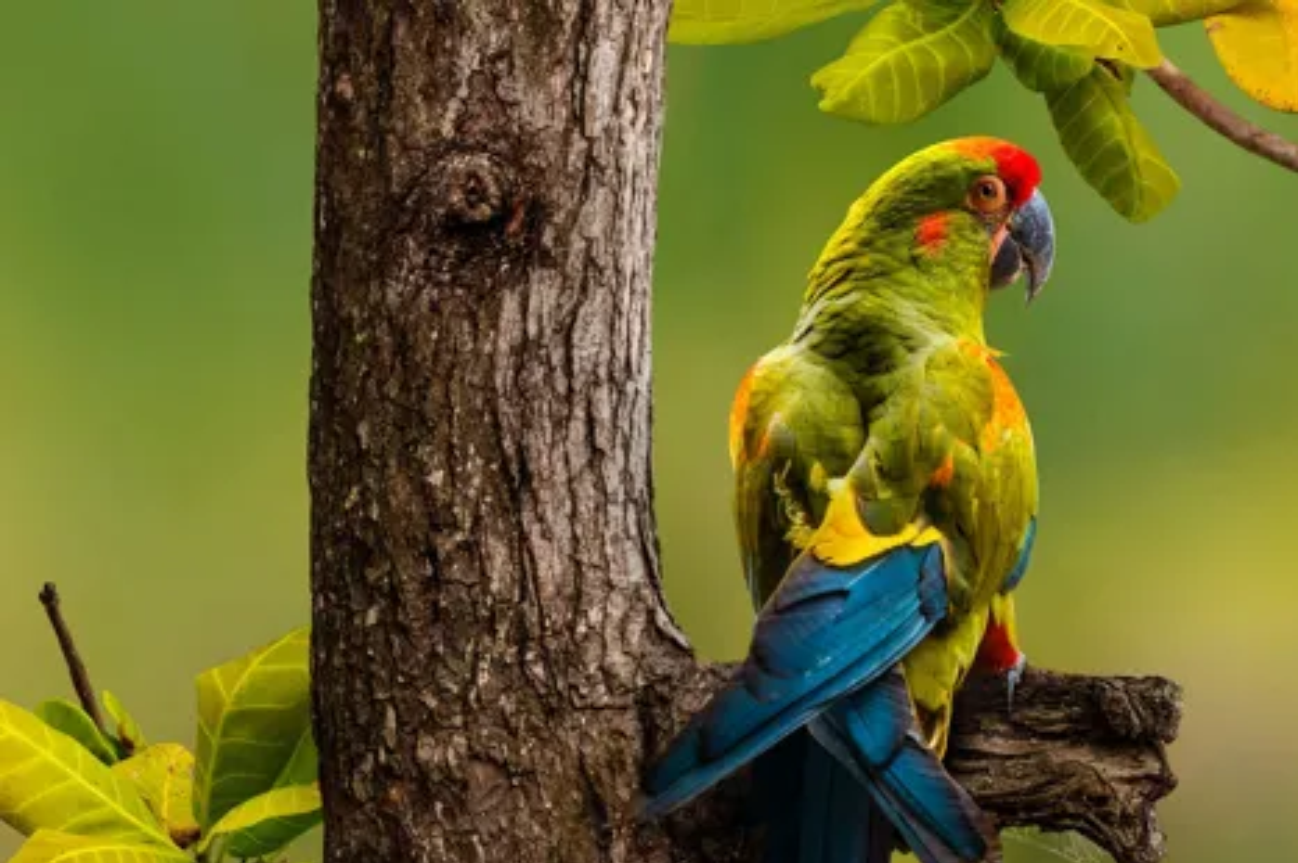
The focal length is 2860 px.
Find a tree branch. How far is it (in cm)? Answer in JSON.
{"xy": [1048, 755], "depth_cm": 124.3}
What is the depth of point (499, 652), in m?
1.231
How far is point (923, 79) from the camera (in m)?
1.342
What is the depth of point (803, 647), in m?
1.200
